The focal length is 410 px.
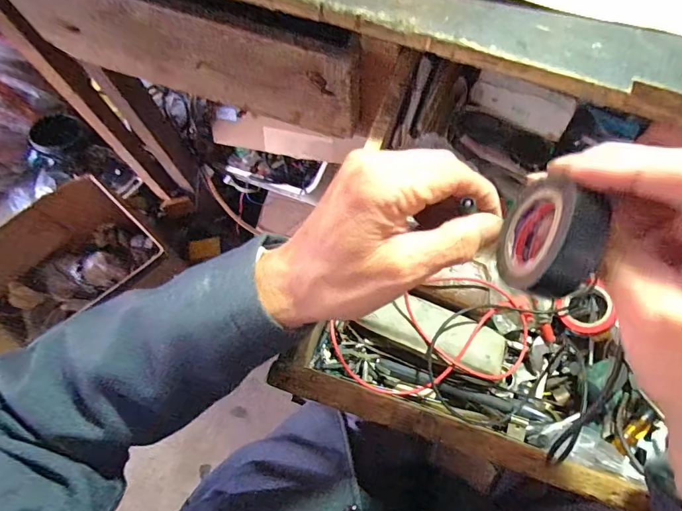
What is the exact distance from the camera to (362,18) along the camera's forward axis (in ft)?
1.05

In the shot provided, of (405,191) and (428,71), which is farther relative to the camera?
(428,71)

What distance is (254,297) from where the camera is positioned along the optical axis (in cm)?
23.0

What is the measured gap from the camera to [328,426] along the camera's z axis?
496 mm

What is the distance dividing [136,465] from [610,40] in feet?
3.51

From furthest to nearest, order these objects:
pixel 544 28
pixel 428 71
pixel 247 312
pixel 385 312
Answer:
pixel 428 71
pixel 385 312
pixel 544 28
pixel 247 312

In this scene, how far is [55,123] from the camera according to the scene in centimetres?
113.2

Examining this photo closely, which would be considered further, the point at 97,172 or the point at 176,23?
the point at 97,172

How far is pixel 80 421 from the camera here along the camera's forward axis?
0.879ft

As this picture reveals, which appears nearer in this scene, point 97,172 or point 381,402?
point 381,402

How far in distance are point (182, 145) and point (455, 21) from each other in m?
0.73

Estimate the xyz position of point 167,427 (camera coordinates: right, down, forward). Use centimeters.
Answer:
(-11.7, 11.9, 30.4)

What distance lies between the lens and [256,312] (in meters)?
0.23

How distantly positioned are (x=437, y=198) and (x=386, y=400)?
183 mm

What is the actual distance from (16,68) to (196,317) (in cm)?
128.6

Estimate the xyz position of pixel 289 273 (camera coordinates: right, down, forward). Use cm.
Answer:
(-2.7, 0.9, 22.9)

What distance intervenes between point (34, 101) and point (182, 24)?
0.92 m

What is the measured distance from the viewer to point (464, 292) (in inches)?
16.14

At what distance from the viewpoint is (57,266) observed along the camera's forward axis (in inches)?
40.10

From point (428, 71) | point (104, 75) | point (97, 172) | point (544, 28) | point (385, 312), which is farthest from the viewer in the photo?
point (97, 172)

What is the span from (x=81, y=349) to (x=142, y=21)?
14.36 inches

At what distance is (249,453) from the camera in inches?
20.71

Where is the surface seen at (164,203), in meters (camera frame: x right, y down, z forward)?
(-0.450, -0.136, 1.133)
